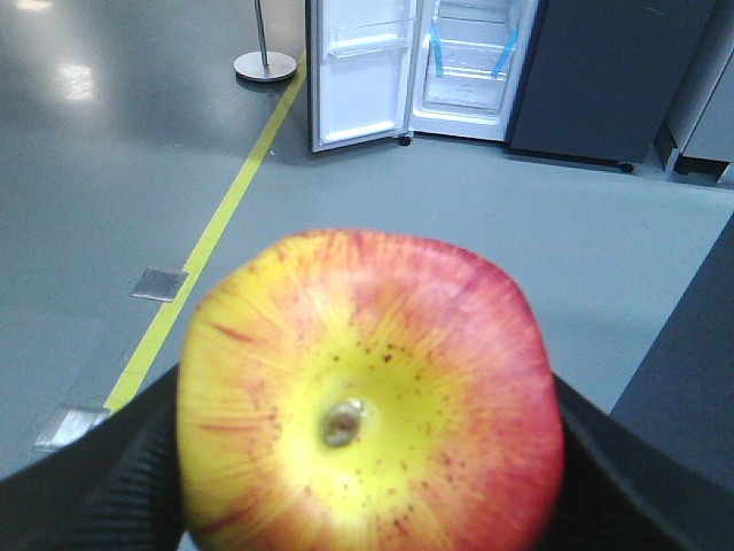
more distant: the surface at column 577, row 436 or the surface at column 567, row 255:
The surface at column 567, row 255.
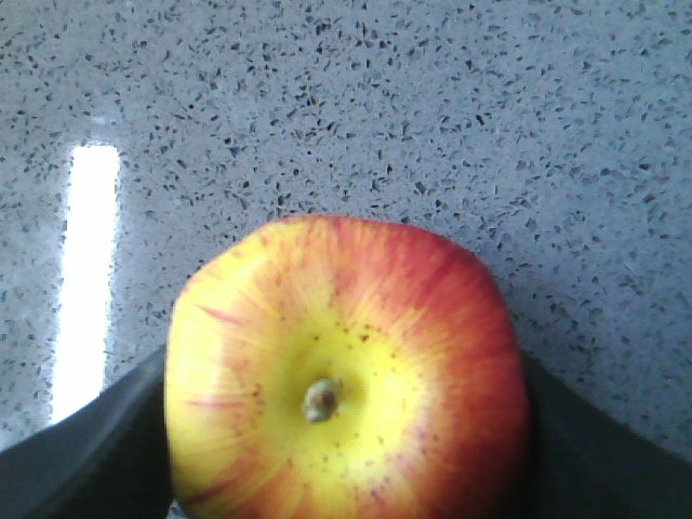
more distant: the surface at column 285, row 423 or the surface at column 38, row 372:
The surface at column 38, row 372.
